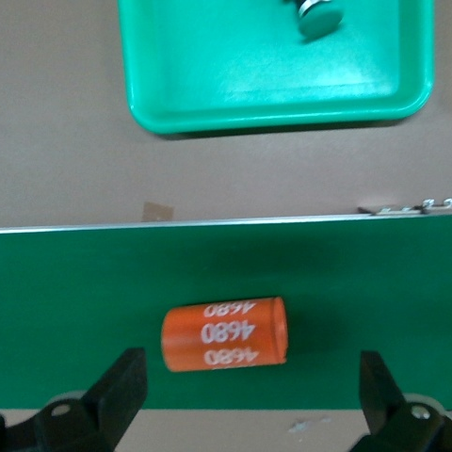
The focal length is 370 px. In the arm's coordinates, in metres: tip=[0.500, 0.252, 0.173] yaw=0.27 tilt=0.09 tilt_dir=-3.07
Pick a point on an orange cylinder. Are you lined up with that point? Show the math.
Orange cylinder: pixel (241, 333)
Spot straight below the gripper: (271, 311)
Gap right in the image: about -0.018 m
Gap up in the image: about -0.013 m
Image right, in the arm's axes = (cos(yaw), sin(yaw)) = (cos(0.27), sin(0.27)) = (0.964, 0.267)
Image up, in the arm's axes = (-sin(yaw), cos(yaw)) = (-0.267, 0.964)
Move = gap right * image right + gap up * image up = -0.018 * (0.964, 0.267) + (-0.013) * (-0.267, 0.964) = (-0.014, -0.017) m
Goal = tip + move = (0.500, 0.252) + (-0.014, -0.017) = (0.486, 0.235) m
Length of the move = sqrt((-0.014)^2 + (-0.017)^2) = 0.022 m
Lined up (within 0.02 m)? 0.022 >= 0.02, so no
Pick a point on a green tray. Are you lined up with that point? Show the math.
Green tray: pixel (216, 65)
Spot straight below the gripper: (271, 311)
Gap right in the image: about -0.056 m
Gap up in the image: about 0.187 m
Image right, in the arm's axes = (cos(yaw), sin(yaw)) = (cos(0.27), sin(0.27)) = (0.964, 0.267)
Image up, in the arm's axes = (-sin(yaw), cos(yaw)) = (-0.267, 0.964)
Move = gap right * image right + gap up * image up = -0.056 * (0.964, 0.267) + 0.187 * (-0.267, 0.964) = (-0.104, 0.165) m
Goal = tip + move = (0.500, 0.252) + (-0.104, 0.165) = (0.396, 0.417) m
Length of the move = sqrt((-0.104)^2 + 0.165^2) = 0.195 m
Lined up (within 0.02 m)? 0.195 >= 0.02, so no
